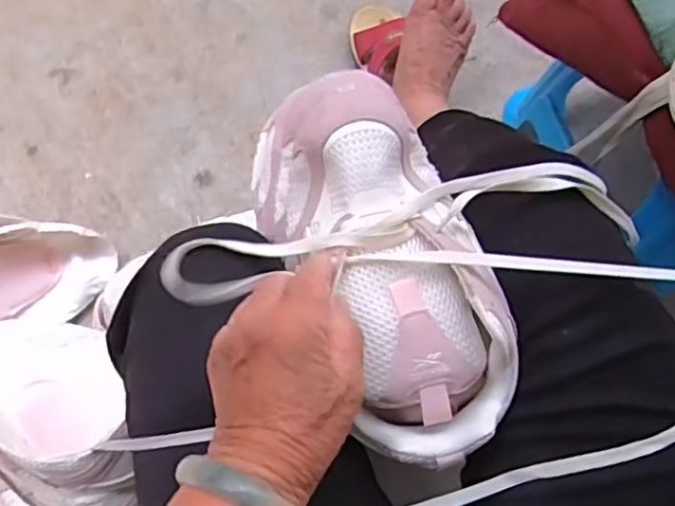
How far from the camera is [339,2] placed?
920 mm

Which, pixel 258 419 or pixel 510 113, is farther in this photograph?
pixel 510 113

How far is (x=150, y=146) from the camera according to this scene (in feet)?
2.785

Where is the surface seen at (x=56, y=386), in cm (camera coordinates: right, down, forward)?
(-24.2, 11.4, 54.9)

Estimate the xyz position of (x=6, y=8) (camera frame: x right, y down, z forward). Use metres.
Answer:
(-0.473, -0.349, 0.910)

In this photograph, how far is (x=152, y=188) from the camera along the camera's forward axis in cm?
83.5

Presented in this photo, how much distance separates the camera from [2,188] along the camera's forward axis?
83.6cm

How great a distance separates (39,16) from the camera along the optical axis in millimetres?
905

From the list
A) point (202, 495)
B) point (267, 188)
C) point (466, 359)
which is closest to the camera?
point (202, 495)

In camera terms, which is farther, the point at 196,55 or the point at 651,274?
the point at 196,55

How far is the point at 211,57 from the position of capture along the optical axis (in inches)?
35.09

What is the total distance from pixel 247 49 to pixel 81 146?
0.857 feet

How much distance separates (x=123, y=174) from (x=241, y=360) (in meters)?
0.606

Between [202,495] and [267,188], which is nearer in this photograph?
[202,495]

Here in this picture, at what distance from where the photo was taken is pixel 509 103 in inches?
34.23

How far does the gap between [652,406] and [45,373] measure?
469 mm

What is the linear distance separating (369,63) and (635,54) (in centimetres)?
36.2

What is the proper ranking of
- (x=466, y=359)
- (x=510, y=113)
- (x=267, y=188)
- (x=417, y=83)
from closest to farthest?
(x=466, y=359) < (x=267, y=188) < (x=417, y=83) < (x=510, y=113)

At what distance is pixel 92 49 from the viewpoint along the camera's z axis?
2.929 ft

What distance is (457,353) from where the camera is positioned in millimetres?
358

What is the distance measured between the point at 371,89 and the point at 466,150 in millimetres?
137

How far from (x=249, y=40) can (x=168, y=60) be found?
11.6 centimetres

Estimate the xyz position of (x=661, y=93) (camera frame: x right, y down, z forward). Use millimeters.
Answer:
(264, -130, 534)
